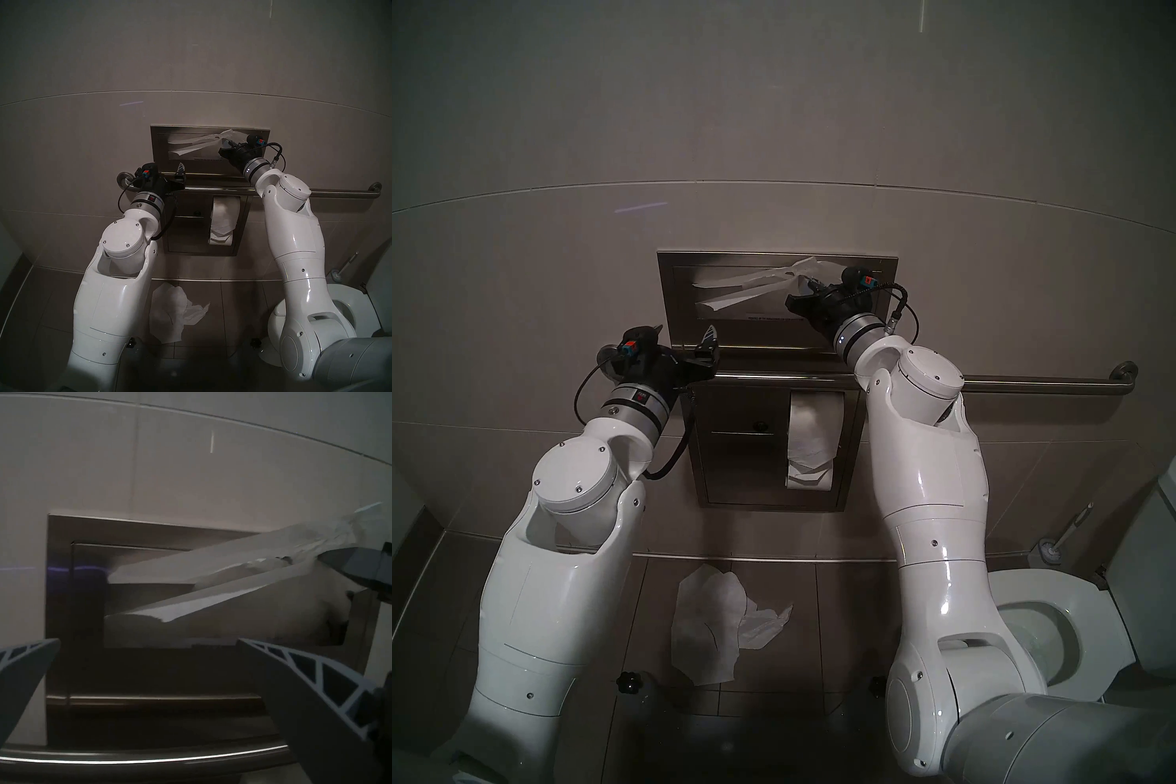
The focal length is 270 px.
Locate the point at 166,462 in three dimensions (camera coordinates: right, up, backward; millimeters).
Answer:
(-27, 130, -263)

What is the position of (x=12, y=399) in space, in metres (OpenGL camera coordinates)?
(-0.174, 0.186, -0.201)

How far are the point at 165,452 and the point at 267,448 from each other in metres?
0.119

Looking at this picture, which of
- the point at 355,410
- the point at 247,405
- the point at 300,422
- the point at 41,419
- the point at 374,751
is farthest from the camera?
the point at 355,410

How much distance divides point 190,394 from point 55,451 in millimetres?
153

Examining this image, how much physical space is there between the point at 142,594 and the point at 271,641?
0.574ft

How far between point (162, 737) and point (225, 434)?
14.06 inches

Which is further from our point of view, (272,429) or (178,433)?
(272,429)

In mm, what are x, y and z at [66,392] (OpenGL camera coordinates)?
(-121, 193, -218)

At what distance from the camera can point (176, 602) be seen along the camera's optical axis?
292mm

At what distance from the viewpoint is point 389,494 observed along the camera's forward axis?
14.46 inches

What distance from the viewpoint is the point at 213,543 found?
0.291 metres

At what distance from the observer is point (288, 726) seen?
0.285 ft

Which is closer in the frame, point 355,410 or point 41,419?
point 41,419

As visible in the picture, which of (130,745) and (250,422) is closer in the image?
(250,422)

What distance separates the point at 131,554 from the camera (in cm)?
26.4

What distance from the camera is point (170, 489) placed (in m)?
0.270

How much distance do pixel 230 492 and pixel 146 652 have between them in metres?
0.198

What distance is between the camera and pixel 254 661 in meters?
0.106

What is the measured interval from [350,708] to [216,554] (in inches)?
9.25

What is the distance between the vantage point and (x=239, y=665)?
332 mm

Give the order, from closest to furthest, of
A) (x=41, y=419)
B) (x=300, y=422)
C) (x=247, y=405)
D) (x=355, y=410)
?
(x=41, y=419), (x=247, y=405), (x=300, y=422), (x=355, y=410)

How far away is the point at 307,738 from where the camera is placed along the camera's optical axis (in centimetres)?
7.7
